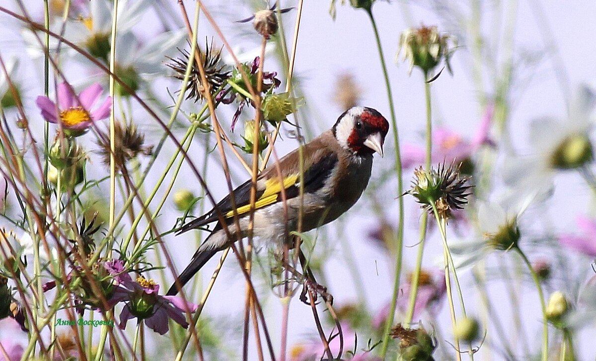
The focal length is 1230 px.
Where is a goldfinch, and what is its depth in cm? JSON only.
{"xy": [319, 196], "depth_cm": 52.5}
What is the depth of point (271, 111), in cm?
34.4
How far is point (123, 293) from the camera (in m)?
0.326
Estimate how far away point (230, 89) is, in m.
0.355
